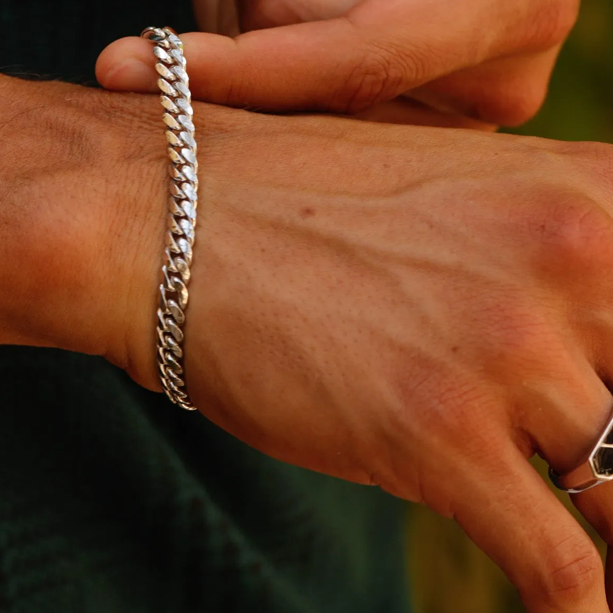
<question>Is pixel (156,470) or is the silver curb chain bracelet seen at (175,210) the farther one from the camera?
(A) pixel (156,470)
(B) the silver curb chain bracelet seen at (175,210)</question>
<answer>(A)</answer>
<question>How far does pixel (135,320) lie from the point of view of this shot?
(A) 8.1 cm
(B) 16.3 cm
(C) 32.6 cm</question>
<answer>(C)</answer>
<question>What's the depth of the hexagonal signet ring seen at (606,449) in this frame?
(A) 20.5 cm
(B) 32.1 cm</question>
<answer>(B)</answer>
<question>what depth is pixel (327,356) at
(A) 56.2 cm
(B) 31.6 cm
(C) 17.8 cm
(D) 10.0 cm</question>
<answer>(B)</answer>
